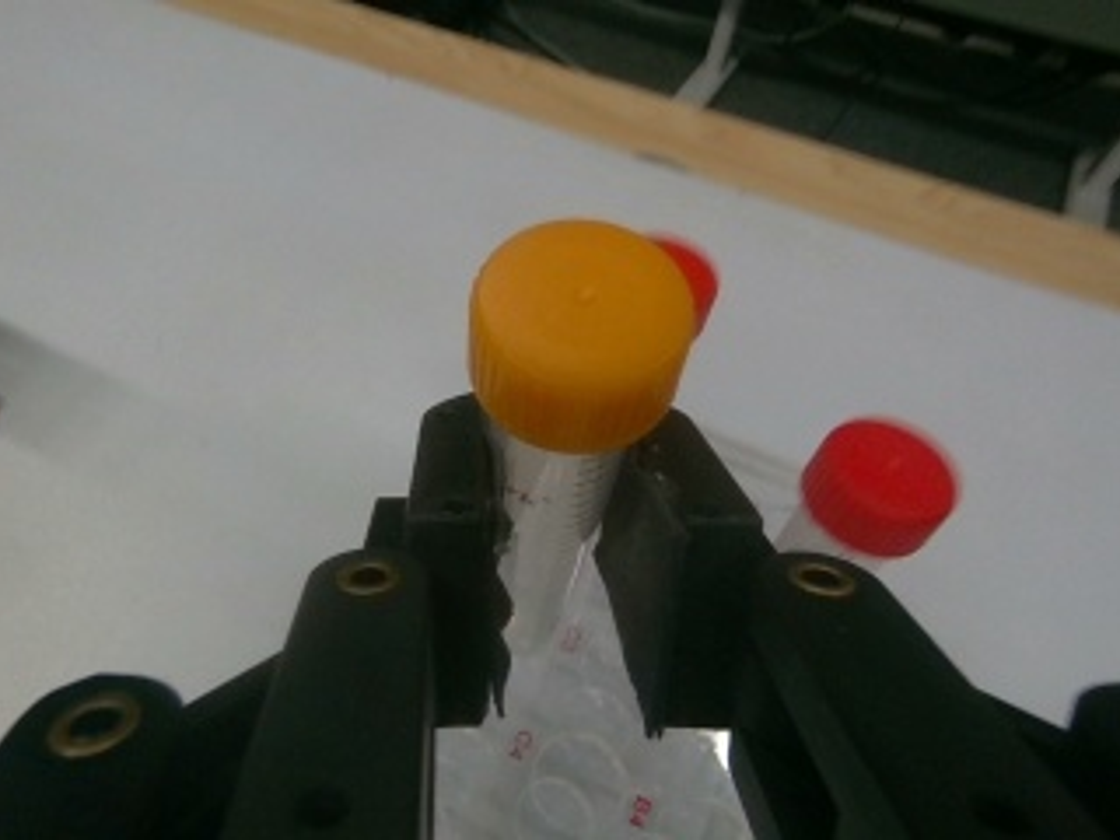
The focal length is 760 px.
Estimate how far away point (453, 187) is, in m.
0.36
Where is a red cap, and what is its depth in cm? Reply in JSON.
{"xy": [876, 481], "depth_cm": 11.5}
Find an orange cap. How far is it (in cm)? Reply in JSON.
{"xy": [582, 299], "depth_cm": 5.7}
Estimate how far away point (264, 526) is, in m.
0.25
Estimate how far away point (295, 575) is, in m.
0.24
